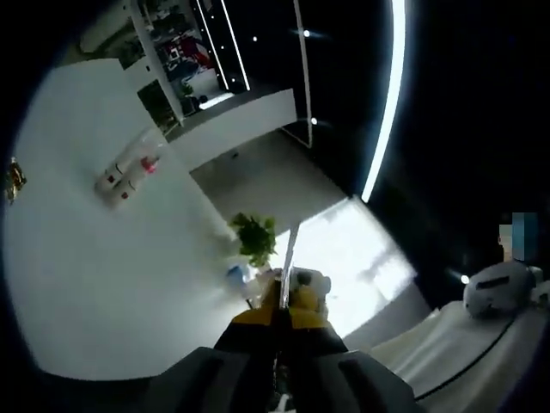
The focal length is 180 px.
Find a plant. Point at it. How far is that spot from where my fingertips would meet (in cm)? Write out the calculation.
Where the fingertips would meet: pixel (280, 295), depth ≈ 12.4 cm
Plant: pixel (256, 234), depth ≈ 118.2 cm
Forward = object depth − fingertip depth = 118.2 − 12.4 = 105.8 cm
Right of the fingertips ≈ -17.4 cm
Down from the fingertips ≈ 1.2 cm
Straight-line distance = √(forward² + right² + down²) = √(105.8² + (-17.4)² + 1.2²) = 107.2 cm
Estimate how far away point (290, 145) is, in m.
3.443
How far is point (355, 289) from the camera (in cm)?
226.1
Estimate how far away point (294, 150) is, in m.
3.391
